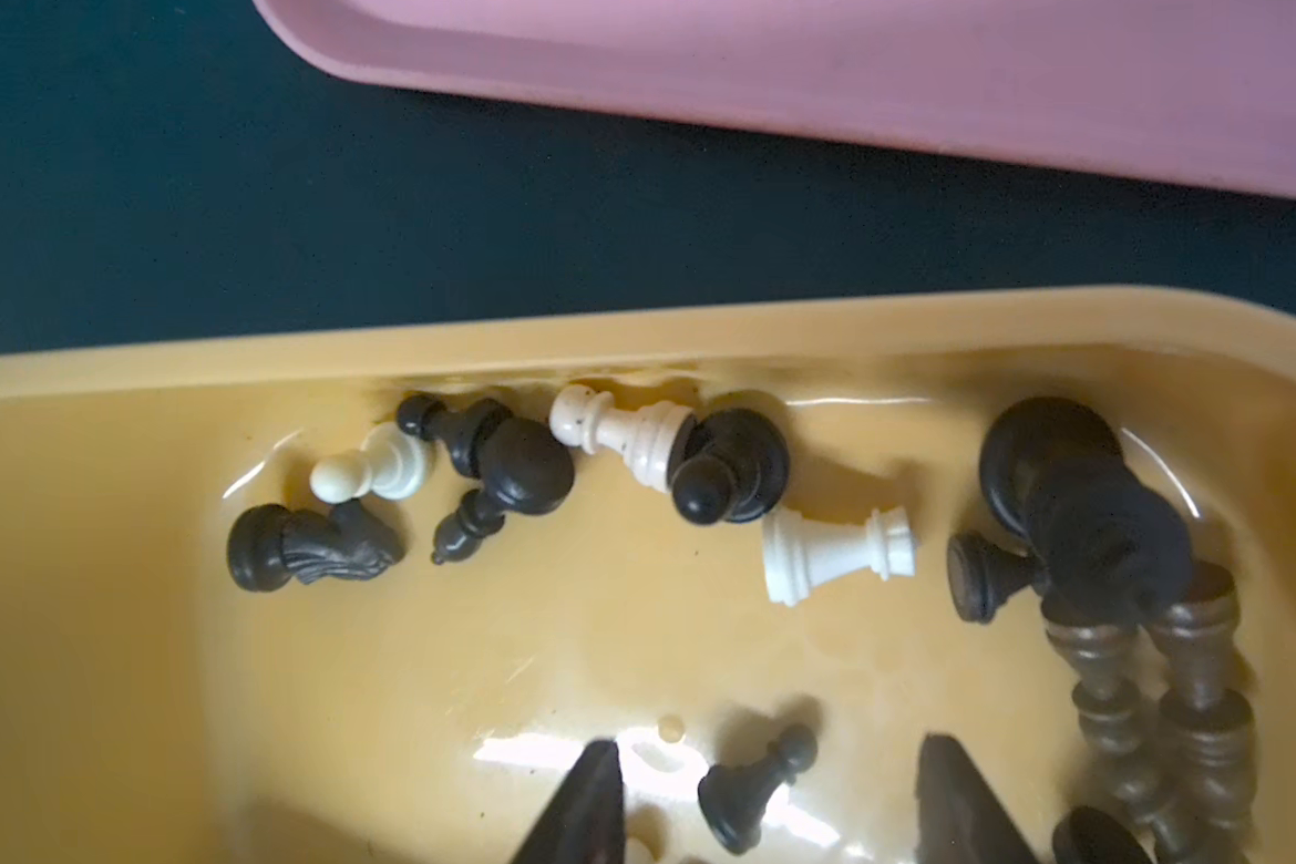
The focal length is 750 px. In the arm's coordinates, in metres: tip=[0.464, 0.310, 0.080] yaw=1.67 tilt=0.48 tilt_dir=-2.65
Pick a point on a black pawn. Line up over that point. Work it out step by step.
Black pawn: pixel (751, 777)
Spot straight below the gripper: (809, 620)
Error right in the picture ≈ -0.010 m
Error up in the picture ≈ -0.028 m
Picture right, in the arm's axes = (cos(yaw), sin(yaw)) = (cos(1.67), sin(1.67)) = (-0.099, 0.995)
Picture up, in the arm's axes = (-sin(yaw), cos(yaw)) = (-0.995, -0.099)
Move = error right * picture right + error up * picture up = -0.010 * (-0.099, 0.995) + (-0.028) * (-0.995, -0.099) = (0.029, -0.007) m
Goal = tip + move = (0.464, 0.310) + (0.029, -0.007) = (0.493, 0.303) m
Length of the move = sqrt(0.029^2 + (-0.007)^2) = 0.030 m
Lined up before the move (within 0.02 m)? 0.030 >= 0.02, so no
